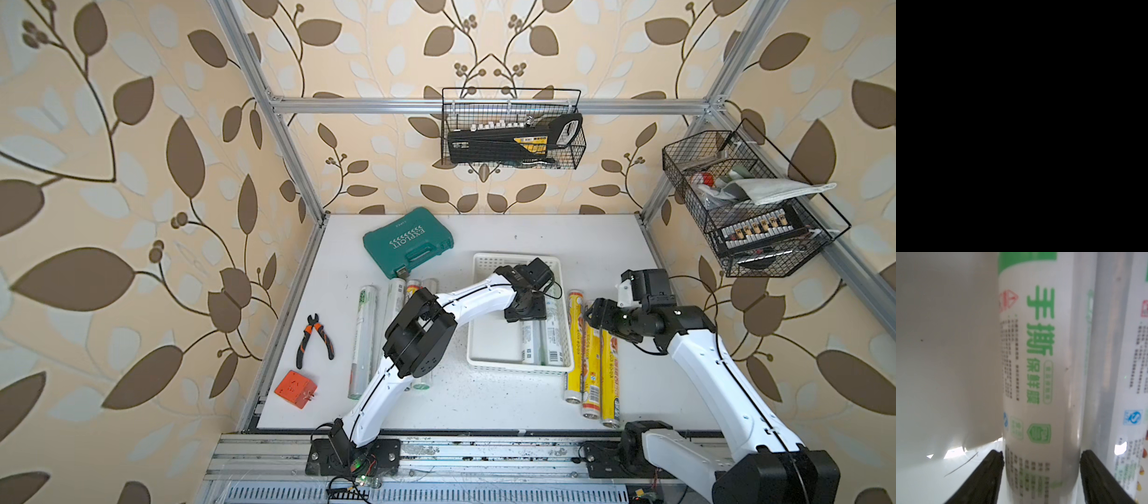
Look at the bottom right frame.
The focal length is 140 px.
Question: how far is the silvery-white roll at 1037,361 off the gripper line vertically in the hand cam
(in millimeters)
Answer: 68 up

